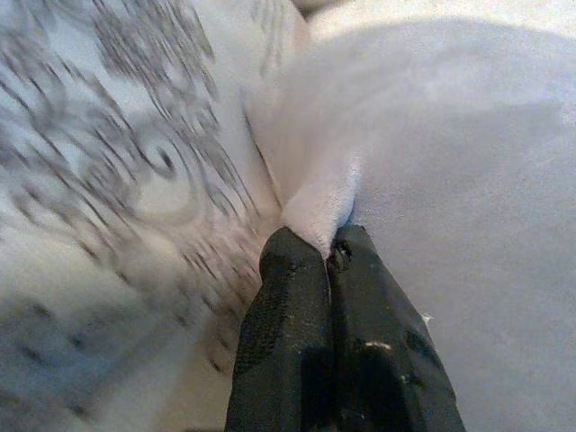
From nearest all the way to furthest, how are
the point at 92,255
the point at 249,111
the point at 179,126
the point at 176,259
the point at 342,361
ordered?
the point at 342,361 < the point at 92,255 < the point at 176,259 < the point at 179,126 < the point at 249,111

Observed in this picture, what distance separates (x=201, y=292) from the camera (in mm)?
112

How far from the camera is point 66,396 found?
0.253ft

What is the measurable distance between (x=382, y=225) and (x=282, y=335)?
2.23 inches

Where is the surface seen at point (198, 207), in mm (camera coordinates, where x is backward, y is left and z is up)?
(-136, 34, 4)

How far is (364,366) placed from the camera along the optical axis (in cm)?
5.8

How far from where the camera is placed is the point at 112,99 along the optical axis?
4.93 inches

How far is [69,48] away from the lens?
0.396ft

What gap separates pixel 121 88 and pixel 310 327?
0.379 ft

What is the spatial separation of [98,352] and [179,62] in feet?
0.463

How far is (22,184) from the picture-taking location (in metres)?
0.085

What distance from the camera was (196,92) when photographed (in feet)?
0.588

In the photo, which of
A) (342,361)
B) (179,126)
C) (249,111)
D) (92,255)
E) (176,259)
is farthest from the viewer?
(249,111)

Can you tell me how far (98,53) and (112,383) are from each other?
11.1 cm

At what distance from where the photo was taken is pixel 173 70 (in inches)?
6.59

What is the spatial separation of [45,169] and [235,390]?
2.95 inches

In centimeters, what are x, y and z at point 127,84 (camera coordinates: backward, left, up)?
(-13.5, 6.1, 5.0)

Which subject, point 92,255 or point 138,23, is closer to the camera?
point 92,255

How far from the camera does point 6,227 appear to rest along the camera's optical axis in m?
0.077

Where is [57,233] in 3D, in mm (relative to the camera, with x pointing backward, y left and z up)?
(-84, 54, -3)

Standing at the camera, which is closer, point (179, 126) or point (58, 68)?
point (58, 68)

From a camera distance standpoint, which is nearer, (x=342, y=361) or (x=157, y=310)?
(x=342, y=361)

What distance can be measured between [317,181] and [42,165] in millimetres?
70
